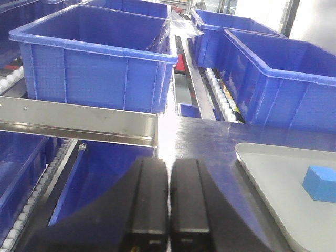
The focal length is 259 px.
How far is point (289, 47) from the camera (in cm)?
98.2
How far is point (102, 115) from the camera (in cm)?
61.6
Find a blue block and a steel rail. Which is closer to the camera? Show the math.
Blue block: at (319, 183), depth ≈ 35.3 cm
Steel rail: at (79, 122), depth ≈ 62.9 cm
Depths: 35.3 < 62.9
Closer: blue block
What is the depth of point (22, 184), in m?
0.94
